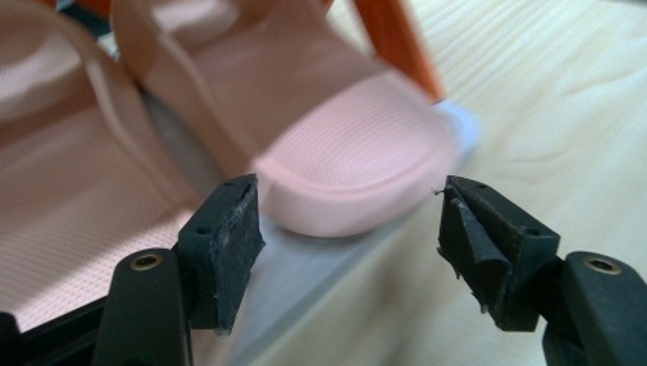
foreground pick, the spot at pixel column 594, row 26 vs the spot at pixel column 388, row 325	the spot at pixel column 388, row 325
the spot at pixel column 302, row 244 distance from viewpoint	13cm
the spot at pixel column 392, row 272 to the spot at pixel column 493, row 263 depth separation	6cm
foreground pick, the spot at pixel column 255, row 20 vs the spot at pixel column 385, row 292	the spot at pixel column 385, row 292
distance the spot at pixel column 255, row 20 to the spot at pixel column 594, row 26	24cm
